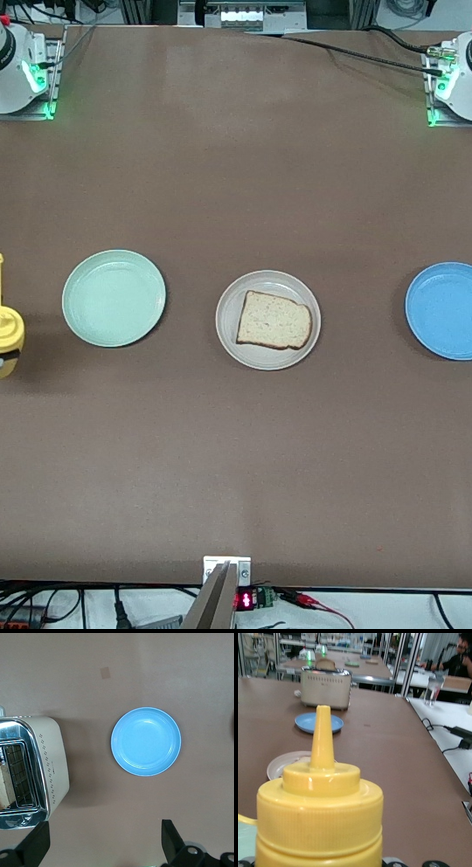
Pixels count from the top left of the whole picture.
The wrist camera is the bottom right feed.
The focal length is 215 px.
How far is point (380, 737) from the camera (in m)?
0.870
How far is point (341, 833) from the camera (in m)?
0.082
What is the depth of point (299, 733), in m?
0.823
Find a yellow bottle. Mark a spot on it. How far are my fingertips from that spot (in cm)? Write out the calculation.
Where the fingertips would meet: pixel (326, 844), depth ≈ 16.4 cm
Yellow bottle: pixel (318, 838), depth ≈ 8.0 cm
Ahead = object depth − fingertip depth = 8.0 − 16.4 = -8.4 cm
Right of the fingertips ≈ 0.3 cm
Down from the fingertips ≈ -3.3 cm
Distance = √(ahead² + right² + down²) = √((-8.4)² + 0.3² + (-3.3)²) = 9.0 cm
